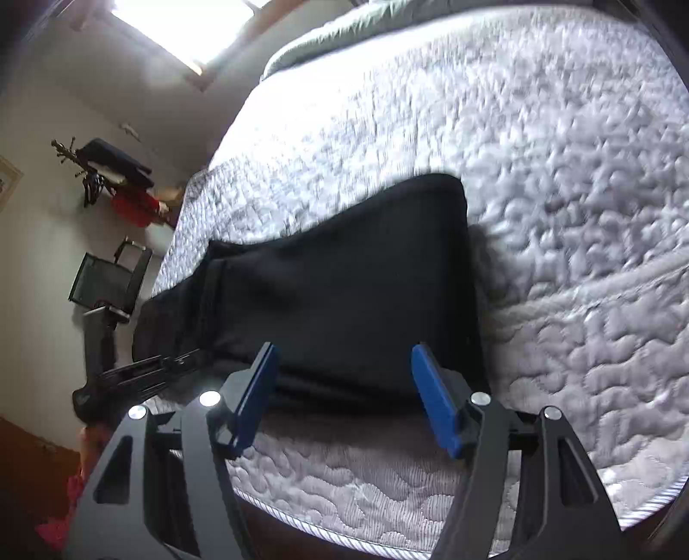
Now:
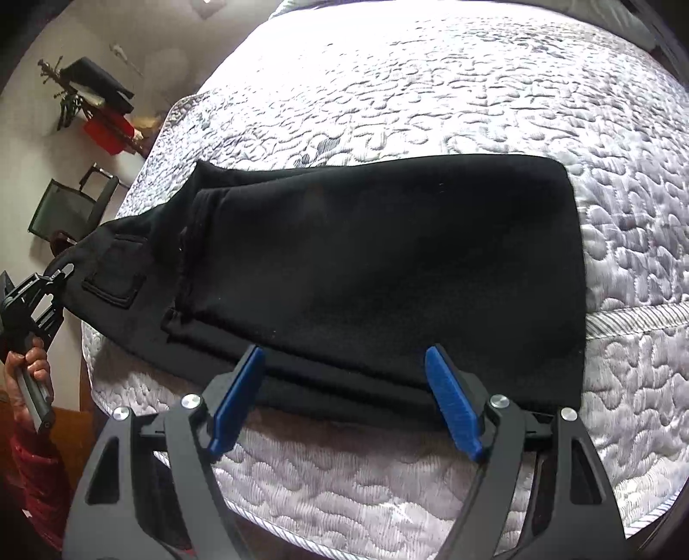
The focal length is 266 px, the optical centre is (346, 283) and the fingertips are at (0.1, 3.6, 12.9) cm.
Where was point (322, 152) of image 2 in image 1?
[298, 220]
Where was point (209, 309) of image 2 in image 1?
[226, 344]
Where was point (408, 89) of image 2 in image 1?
[357, 146]
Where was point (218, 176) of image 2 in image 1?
[227, 249]
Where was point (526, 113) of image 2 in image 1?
[449, 136]
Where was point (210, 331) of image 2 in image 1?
[230, 364]
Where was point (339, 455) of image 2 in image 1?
[315, 444]
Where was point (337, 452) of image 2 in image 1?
[314, 441]
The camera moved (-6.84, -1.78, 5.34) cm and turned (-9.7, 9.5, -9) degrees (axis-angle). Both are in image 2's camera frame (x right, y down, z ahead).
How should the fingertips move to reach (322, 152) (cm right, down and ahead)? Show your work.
Match in image 1: (298, 220)
Lens distortion: small
Without the rotation = (298, 220) rotated by (9.7, -9.5, 9) degrees = (262, 155)
Disparity in x = 262 - 322 = -60 px
Pixels from centre = 262 - 346 = -84 px
Depth = (focal length × move right - pixels from centre × move ahead) / disparity = (266 × (-6.84) - (-84) × 5.34) / (-60) = (-1819.44 - (-448.56)) / (-60) = -1370.88 / (-60) = 22.8 cm
Right of the camera ≈ -2.2 cm
Down from the camera ≈ -12.3 cm
From the fingertips = (right, down, depth) - fingertips = (-2.2, -12.3, 22.8) - (0.1, 3.6, 12.9) = (-2.3, -15.9, 9.9) cm
Between the fingers? no
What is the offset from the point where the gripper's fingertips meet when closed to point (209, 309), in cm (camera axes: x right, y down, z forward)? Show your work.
Match in image 1: (226, 344)
Lens distortion: too large to triangulate
Estimated depth ≈ 19.2 cm
Right of the camera ≈ -11.0 cm
Down from the camera ≈ 2.2 cm
From the fingertips = (right, down, depth) - fingertips = (-11.0, 2.2, 19.2) - (0.1, 3.6, 12.9) = (-11.1, -1.4, 6.3) cm
Between the fingers? no
